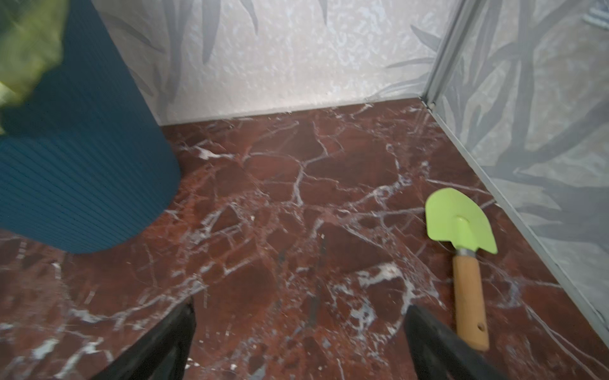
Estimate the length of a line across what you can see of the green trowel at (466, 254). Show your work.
True span ≈ 16.4 cm
Edges: (446, 187), (486, 322)
Span in pixels = √((486 - 446)² + (322 - 187)²) = 141 px
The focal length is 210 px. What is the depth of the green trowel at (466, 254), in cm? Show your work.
Depth = focal length × true span / span in pixels = 210 × 16.4 / 141 = 24.4 cm
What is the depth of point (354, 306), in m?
0.232
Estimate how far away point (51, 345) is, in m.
0.230
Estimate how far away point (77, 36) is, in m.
0.183
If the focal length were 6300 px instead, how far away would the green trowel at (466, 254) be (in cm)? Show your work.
Depth = focal length × true span / span in pixels = 6300 × 16.4 / 141 = 732.8 cm
